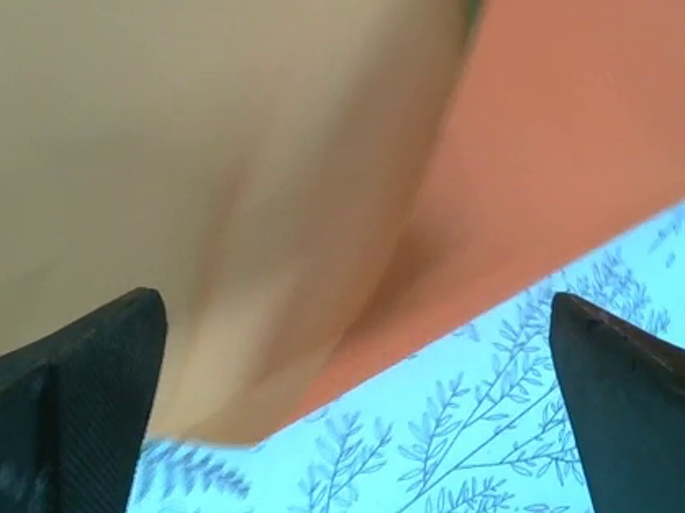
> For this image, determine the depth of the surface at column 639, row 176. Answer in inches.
9.3 in
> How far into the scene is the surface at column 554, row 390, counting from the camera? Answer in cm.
23.8 cm
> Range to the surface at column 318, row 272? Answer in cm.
20.8 cm
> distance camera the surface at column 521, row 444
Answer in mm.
237 mm
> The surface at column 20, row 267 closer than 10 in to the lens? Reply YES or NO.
YES
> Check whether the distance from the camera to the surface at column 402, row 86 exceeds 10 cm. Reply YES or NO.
YES
